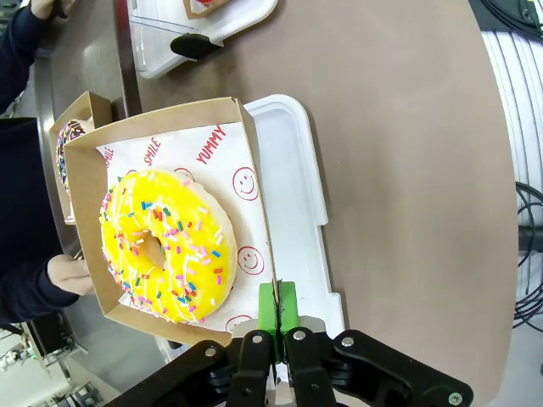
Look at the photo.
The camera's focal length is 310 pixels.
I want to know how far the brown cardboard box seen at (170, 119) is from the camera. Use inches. About 5.8 in
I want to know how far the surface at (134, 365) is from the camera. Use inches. About 109.5 in
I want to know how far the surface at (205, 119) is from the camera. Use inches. About 5.8 in
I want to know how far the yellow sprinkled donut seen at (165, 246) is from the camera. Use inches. About 5.8 in
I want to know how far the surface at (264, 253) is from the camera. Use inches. About 6.3 in
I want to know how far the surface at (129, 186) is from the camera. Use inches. About 5.9 in
